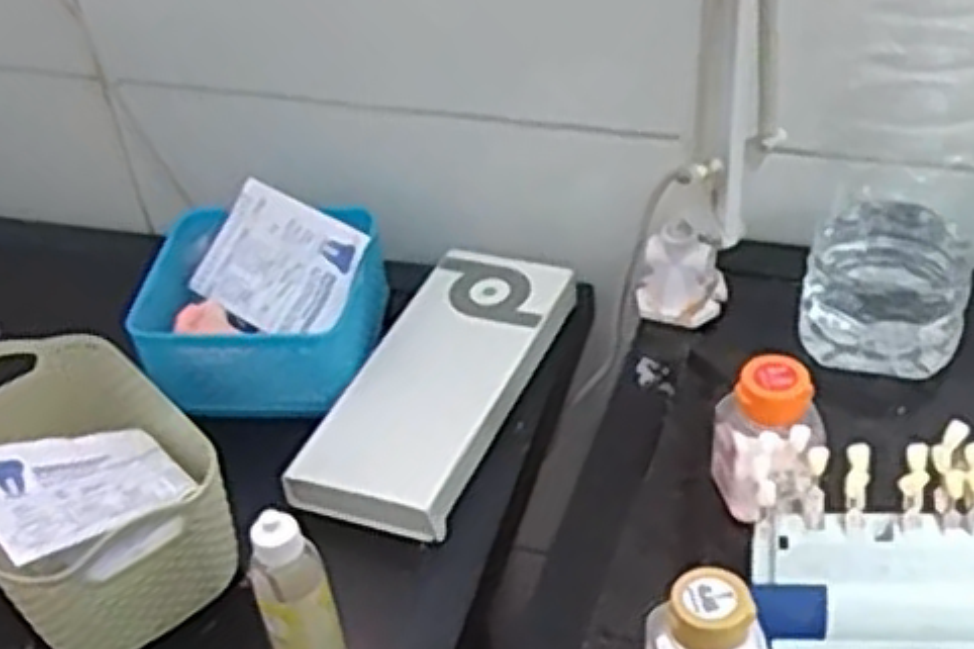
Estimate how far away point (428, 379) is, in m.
0.71
